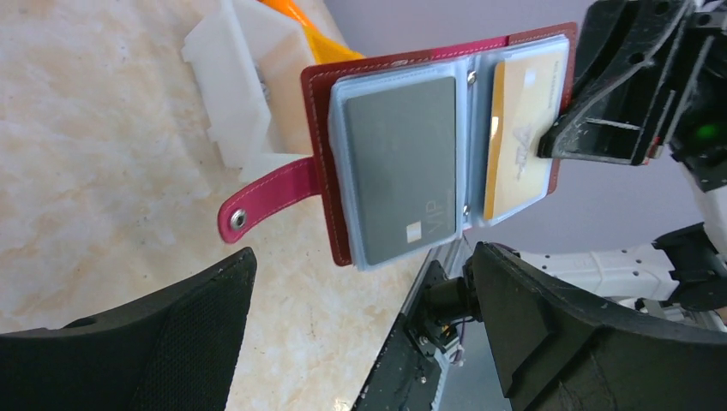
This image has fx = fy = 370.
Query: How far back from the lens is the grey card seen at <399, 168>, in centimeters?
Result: 16.9
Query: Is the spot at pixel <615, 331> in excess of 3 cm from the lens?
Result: yep
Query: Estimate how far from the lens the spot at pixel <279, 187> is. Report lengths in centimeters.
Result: 15.9
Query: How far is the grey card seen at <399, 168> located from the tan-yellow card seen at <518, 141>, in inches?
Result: 2.9
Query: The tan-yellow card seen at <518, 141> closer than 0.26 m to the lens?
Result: yep
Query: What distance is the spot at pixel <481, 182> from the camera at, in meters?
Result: 0.198
